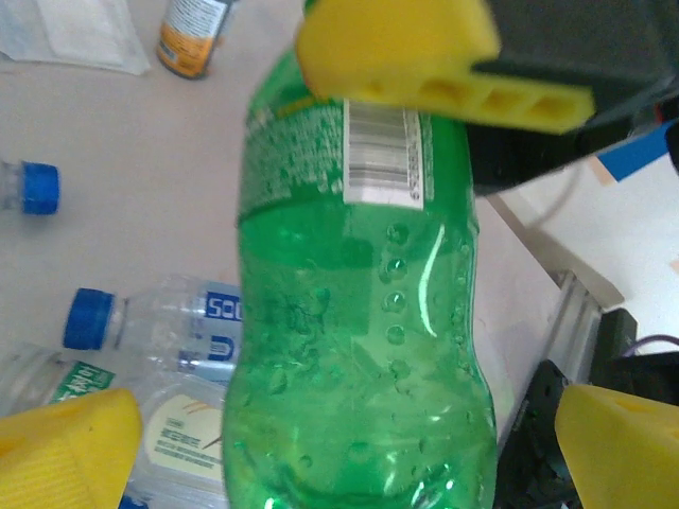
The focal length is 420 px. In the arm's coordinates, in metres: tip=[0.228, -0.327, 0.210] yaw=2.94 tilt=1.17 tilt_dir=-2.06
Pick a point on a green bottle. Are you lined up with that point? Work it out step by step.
Green bottle: pixel (361, 318)
Spot straight below the gripper: (347, 409)
Gap right in the image ≈ -0.010 m (measured in the arm's xy plane; from this camera angle, the point appears right of the landing spot)
Gap up in the image ≈ 0.010 m
Image right, in the arm's axes = (cos(yaw), sin(yaw)) = (cos(2.94), sin(2.94)) = (-0.980, 0.200)
Image up, in the arm's axes = (-sin(yaw), cos(yaw)) = (-0.200, -0.980)
Move = gap right × image right + gap up × image up = -0.010 × (-0.980, 0.200) + 0.010 × (-0.200, -0.980) = (0.008, -0.012) m
New position = tip + move = (0.228, -0.327) + (0.008, -0.012) = (0.236, -0.339) m
Distance to move = √(0.008² + (-0.012)²) = 0.014 m
Lined up (within 0.02 m)? 0.014 < 0.02, so yes
